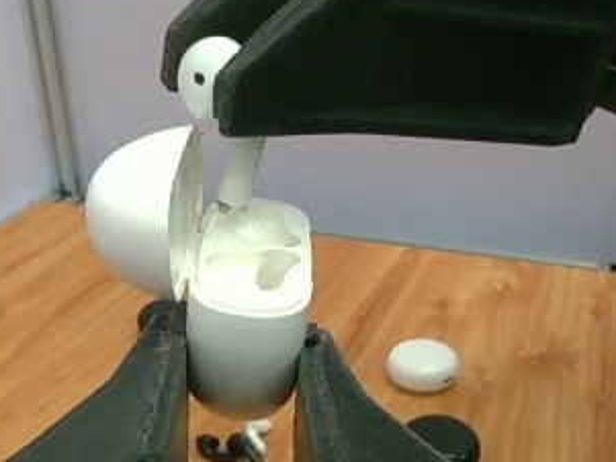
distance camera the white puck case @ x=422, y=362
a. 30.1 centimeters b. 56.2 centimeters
b. 56.2 centimeters
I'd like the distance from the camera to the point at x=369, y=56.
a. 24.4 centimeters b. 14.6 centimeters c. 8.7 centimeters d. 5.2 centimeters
b. 14.6 centimeters
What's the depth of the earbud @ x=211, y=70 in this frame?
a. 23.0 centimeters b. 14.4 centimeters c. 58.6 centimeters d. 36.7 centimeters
b. 14.4 centimeters
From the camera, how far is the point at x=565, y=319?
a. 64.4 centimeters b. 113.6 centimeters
a. 64.4 centimeters
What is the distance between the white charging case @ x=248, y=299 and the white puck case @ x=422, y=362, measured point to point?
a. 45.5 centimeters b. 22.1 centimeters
a. 45.5 centimeters
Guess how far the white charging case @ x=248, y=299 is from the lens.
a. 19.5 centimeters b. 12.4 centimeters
b. 12.4 centimeters
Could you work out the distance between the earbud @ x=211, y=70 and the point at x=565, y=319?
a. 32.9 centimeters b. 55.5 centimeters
b. 55.5 centimeters
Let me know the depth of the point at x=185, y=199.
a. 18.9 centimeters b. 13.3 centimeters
b. 13.3 centimeters
